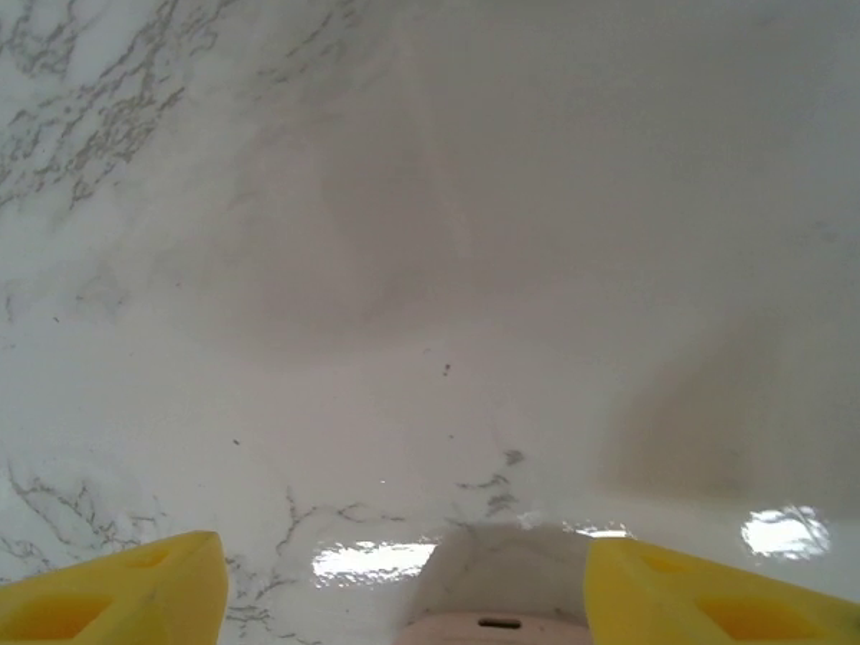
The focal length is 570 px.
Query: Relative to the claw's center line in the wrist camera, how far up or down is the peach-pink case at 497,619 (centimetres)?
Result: down: 3.1 centimetres
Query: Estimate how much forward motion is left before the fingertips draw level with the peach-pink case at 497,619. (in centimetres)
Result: around 1.2 centimetres
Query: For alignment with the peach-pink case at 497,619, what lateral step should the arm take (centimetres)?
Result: right: 1.9 centimetres
